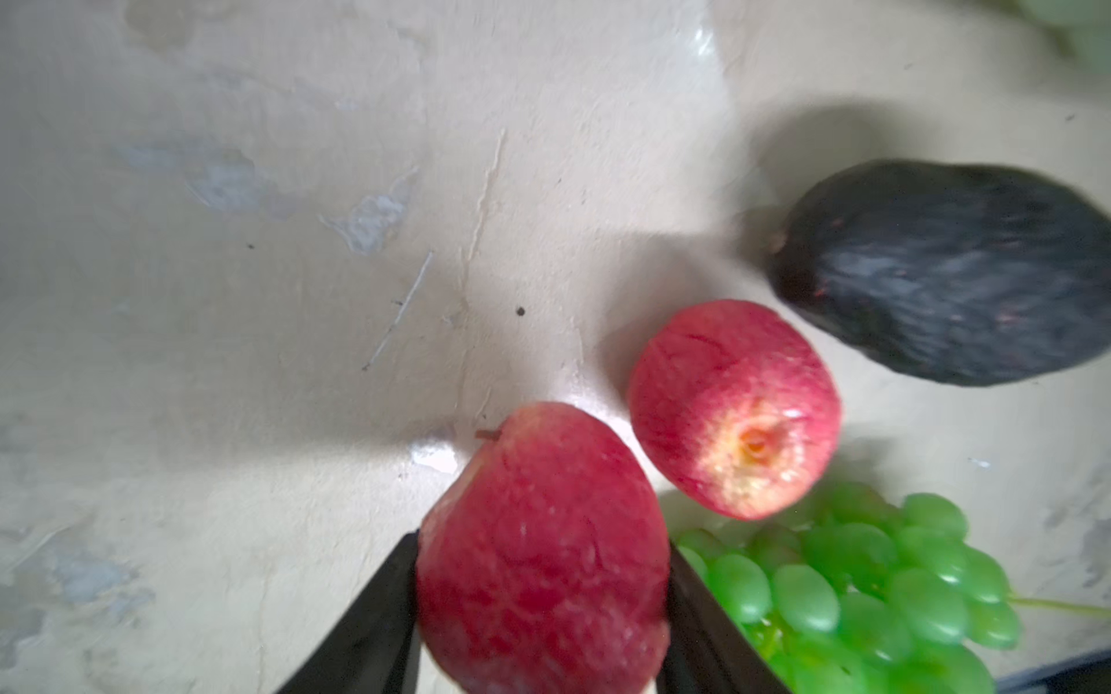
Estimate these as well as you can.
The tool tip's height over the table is two inches.
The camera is five inches above the table.
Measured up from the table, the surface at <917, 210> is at two inches.
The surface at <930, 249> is two inches above the table.
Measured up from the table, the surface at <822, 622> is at two inches.
